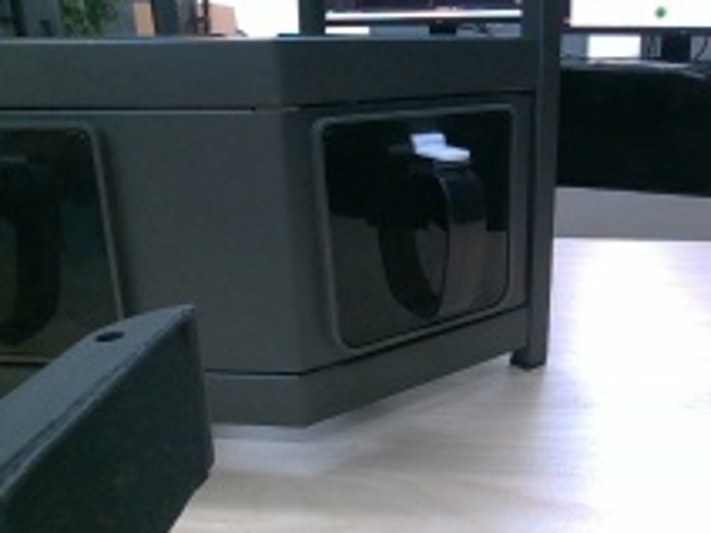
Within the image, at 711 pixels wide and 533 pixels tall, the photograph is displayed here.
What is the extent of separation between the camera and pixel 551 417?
0.639 ft

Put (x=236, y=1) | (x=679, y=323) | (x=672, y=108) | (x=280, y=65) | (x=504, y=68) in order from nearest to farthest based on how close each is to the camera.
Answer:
(x=280, y=65) < (x=504, y=68) < (x=679, y=323) < (x=672, y=108) < (x=236, y=1)

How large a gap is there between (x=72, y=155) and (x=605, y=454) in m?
0.142

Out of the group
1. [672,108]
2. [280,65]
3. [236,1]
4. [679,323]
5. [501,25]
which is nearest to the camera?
[280,65]

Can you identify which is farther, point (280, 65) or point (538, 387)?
point (538, 387)

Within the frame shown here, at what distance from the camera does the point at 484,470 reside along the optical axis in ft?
0.557

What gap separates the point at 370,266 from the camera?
17.5 cm

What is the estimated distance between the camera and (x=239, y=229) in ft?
0.550

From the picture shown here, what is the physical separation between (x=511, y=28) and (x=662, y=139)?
105.8cm

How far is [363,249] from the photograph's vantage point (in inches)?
6.84

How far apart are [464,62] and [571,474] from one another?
104 mm

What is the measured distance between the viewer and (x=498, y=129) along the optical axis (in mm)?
192

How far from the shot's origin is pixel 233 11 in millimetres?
3142

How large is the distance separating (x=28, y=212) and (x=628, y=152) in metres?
0.901

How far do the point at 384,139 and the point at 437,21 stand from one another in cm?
185.1

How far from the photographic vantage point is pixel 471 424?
0.194 meters

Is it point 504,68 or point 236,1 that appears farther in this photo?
point 236,1

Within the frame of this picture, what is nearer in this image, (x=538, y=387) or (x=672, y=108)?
(x=538, y=387)

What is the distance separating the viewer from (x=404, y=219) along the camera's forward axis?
17.8 cm

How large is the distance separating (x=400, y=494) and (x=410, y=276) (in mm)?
52

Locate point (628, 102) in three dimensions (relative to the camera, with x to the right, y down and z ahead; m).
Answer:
(0.366, -0.221, 0.937)

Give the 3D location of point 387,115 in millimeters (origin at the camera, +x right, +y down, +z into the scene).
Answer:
(8, -35, 171)

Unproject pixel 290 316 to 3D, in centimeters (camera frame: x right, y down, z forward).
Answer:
(-1.4, 1.1, 16.9)
